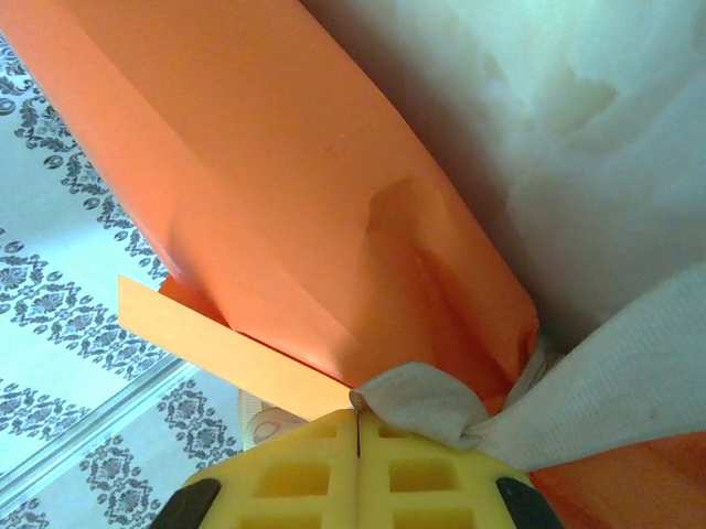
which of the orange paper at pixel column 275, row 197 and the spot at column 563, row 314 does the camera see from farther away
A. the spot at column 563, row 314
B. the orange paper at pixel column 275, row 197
A. the spot at column 563, row 314
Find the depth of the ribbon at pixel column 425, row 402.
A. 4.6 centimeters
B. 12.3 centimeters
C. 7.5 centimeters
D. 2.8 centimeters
C. 7.5 centimeters
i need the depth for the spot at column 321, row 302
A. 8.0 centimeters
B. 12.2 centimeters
A. 8.0 centimeters
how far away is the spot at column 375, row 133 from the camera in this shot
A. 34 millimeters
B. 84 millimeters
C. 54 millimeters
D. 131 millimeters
B. 84 millimeters
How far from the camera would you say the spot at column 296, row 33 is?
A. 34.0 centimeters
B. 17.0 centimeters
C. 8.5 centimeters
C. 8.5 centimeters
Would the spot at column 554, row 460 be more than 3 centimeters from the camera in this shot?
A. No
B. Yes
B. Yes
